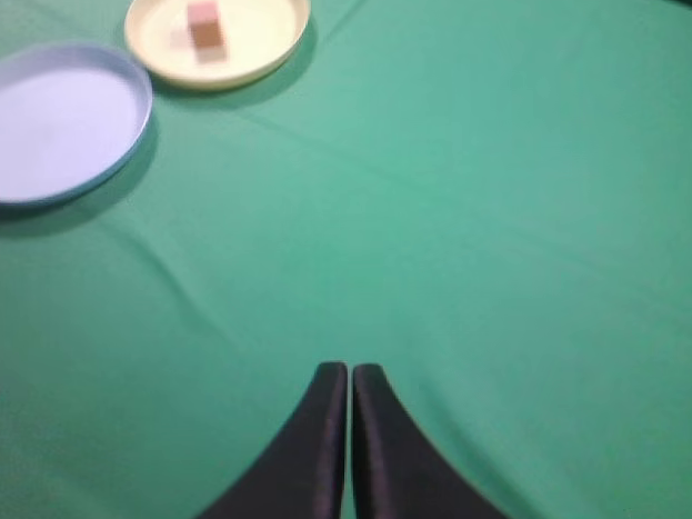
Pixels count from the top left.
<question>In terms of distance from the camera, does the spot at pixel 509,500 exceed the plate near 263,38?</question>
<answer>no</answer>
<question>How far would I have to move to get from the spot at pixel 530,302 to the plate near 263,38 in a straight line? Roughly is fine.</question>
<answer>376 mm</answer>
<question>What is the depth value of the spot at pixel 3,346? Roughly is fine.</question>
<answer>407 mm</answer>
<question>Next: the spot at pixel 334,451 or the spot at pixel 530,302, which is closer to the camera?</question>
<answer>the spot at pixel 334,451</answer>
<question>camera to the spot at pixel 188,506 distance pls
Roughly is fine.</question>
<answer>351 mm</answer>
<question>Distance of the spot at pixel 317,23 from the lens? Roughly is fine.</question>
<answer>591 mm</answer>
<question>What is the distance between the camera and the spot at pixel 149,112? Roughly is fine.</question>
<answer>496 mm</answer>
<question>How far are the spot at pixel 317,23 and the spot at pixel 149,112 from each other? Roughly is fine.</question>
<answer>215 mm</answer>
